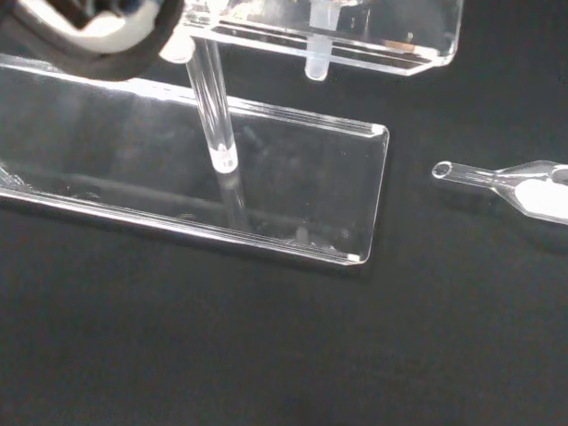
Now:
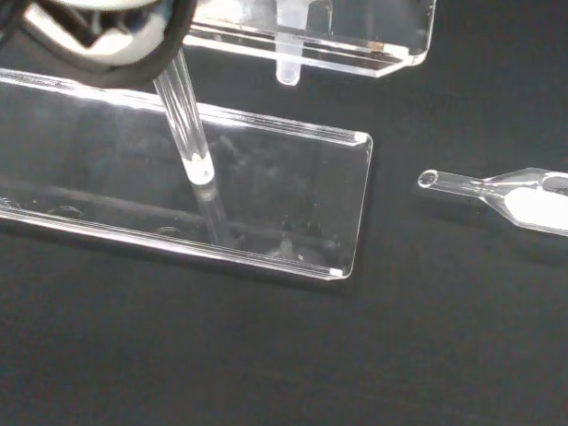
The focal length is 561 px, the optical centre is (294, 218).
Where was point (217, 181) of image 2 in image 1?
[239, 170]
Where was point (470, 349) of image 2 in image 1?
[480, 332]
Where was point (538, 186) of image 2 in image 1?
[548, 178]
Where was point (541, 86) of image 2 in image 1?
[552, 81]
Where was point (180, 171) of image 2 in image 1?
[204, 160]
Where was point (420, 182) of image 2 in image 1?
[435, 172]
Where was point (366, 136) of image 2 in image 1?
[383, 128]
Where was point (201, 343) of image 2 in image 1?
[225, 322]
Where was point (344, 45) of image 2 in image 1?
[374, 46]
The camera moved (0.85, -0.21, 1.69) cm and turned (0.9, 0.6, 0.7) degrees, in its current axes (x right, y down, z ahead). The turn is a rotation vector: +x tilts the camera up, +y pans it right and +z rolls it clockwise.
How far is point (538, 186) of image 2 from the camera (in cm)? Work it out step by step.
In image 1: (548, 178)
Lens distortion: small
With the camera's turn undone = (548, 178) rotated by (-0.9, -0.6, -0.7) degrees = (540, 184)
Shift in x = 540 − 538 = 2 px, too small to triangulate
Depth ≈ 32.8 cm
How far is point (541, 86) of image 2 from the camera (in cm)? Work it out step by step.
In image 1: (552, 81)
Lens distortion: small
With the camera's turn undone = (552, 81) rotated by (-0.9, -0.6, -0.7) degrees = (542, 88)
Shift in y = 88 − 86 = 2 px, too small to triangulate
Depth ≈ 37.9 cm
